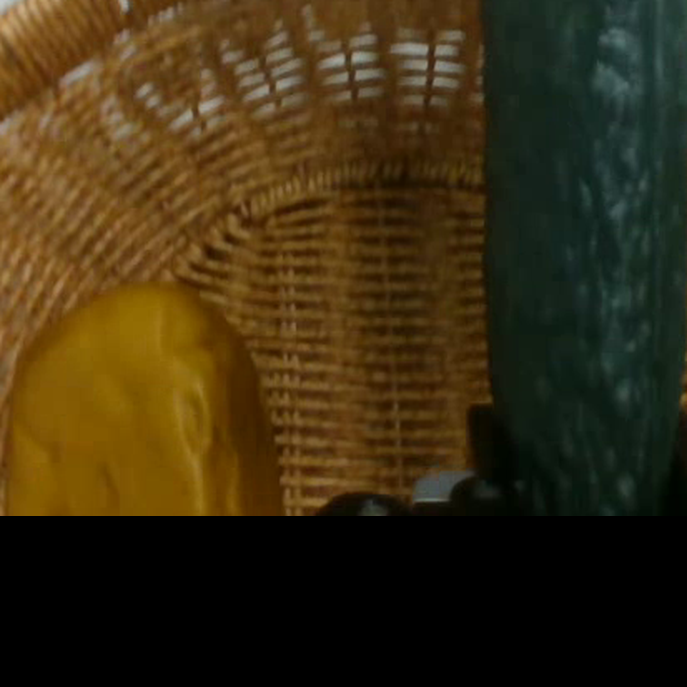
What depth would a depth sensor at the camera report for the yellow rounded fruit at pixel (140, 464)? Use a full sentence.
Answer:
The camera is separated from the yellow rounded fruit at pixel (140, 464) by 22.0 centimeters.
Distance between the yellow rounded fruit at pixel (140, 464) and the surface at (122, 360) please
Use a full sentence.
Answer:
Between the yellow rounded fruit at pixel (140, 464) and the surface at (122, 360), the distance is 2.5 centimeters.
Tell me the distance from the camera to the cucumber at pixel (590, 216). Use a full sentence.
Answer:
Relative to the camera, the cucumber at pixel (590, 216) sits at a depth of 13.4 centimeters.
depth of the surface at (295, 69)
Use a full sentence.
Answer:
In camera coordinates, the surface at (295, 69) has a depth of 26.6 centimeters.
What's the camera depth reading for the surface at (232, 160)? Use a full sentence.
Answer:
Along the camera's viewing axis, the surface at (232, 160) is 28.0 centimeters out.
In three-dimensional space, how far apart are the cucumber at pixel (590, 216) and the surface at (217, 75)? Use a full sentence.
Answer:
Between the cucumber at pixel (590, 216) and the surface at (217, 75), the distance is 15.3 centimeters.
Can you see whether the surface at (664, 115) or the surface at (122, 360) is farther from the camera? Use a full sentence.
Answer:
Of the surface at (664, 115) and the surface at (122, 360), the more distant from the viewpoint is the surface at (122, 360).
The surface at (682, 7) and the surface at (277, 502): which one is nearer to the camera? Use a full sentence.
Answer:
Of the surface at (277, 502) and the surface at (682, 7), the one nearer the lens is the surface at (682, 7).
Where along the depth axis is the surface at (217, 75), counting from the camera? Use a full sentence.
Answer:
The surface at (217, 75) has a depth from the camera of 26.6 centimeters.
